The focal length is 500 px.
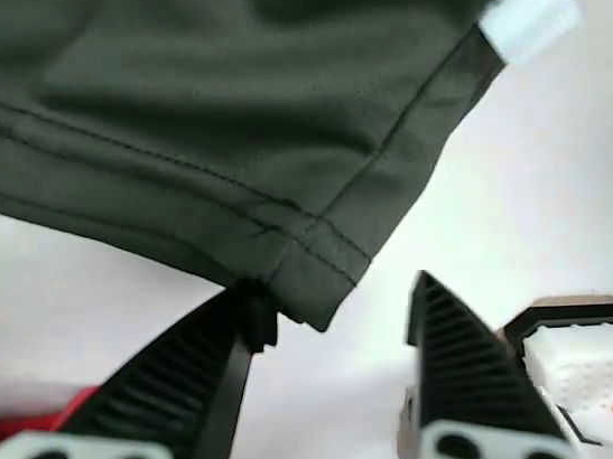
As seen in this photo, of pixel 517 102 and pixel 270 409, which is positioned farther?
pixel 270 409

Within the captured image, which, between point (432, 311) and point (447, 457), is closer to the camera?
point (447, 457)

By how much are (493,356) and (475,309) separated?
0.111 metres

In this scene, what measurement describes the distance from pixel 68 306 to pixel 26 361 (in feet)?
0.086

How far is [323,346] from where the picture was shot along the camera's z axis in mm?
195

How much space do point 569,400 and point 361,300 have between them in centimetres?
10.4

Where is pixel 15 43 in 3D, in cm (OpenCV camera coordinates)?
(-5.8, -3.7, 10.0)

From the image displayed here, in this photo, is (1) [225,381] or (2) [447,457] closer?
(2) [447,457]

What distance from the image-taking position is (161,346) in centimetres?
10.0

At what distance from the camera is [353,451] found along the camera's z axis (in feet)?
0.848

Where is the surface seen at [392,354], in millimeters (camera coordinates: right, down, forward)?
(35, 51, 210)

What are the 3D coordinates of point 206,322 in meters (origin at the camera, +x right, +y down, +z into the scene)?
(-0.021, 0.020, 0.108)

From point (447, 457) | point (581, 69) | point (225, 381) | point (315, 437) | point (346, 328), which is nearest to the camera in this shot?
point (447, 457)

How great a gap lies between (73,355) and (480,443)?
12.9 centimetres

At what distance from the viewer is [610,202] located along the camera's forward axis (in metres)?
0.186

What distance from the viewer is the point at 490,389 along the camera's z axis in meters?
0.091

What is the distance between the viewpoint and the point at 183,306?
15.9 cm

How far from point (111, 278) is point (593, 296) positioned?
0.197m

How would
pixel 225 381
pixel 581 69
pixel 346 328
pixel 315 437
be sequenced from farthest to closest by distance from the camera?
pixel 315 437, pixel 346 328, pixel 581 69, pixel 225 381

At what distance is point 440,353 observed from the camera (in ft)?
0.333

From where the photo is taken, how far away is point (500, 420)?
84 mm

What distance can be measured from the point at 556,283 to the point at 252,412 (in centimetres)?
13.5

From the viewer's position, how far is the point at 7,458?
72mm
